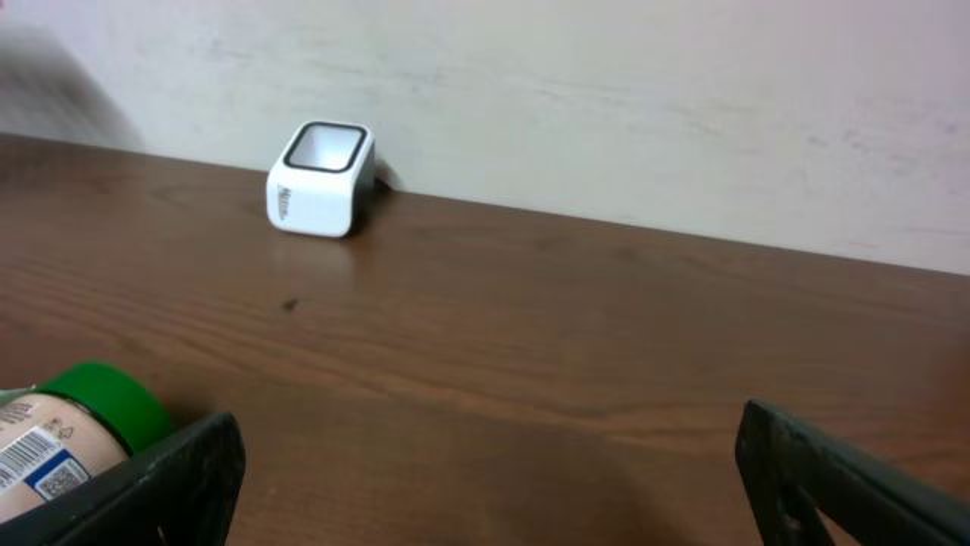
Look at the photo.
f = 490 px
1. how far ahead of the gripper tips is the jar along its axis
a. 3.8 centimetres b. 5.8 centimetres c. 9.0 centimetres
c
2. How much left-right adjustment before the fingers are lined up with the jar?
a. right: 17.5 centimetres b. left: 17.5 centimetres
b
